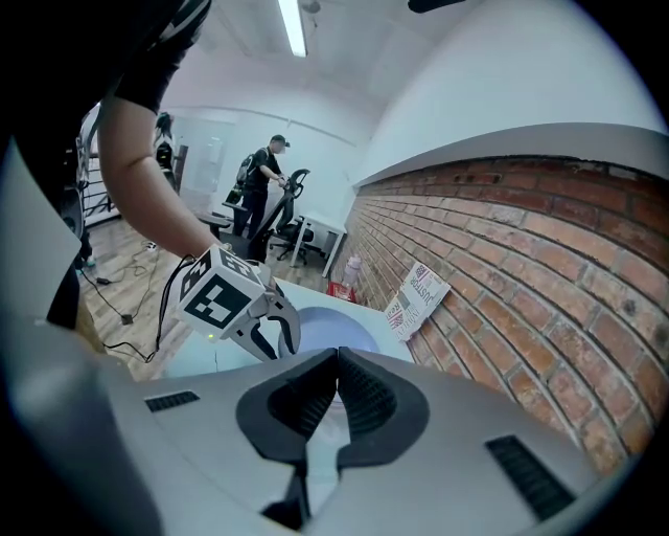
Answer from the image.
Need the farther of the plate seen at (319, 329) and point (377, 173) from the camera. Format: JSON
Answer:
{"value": "point (377, 173)"}
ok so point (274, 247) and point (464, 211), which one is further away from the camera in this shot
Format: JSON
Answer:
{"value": "point (274, 247)"}
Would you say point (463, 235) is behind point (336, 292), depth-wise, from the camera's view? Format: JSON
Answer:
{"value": false}
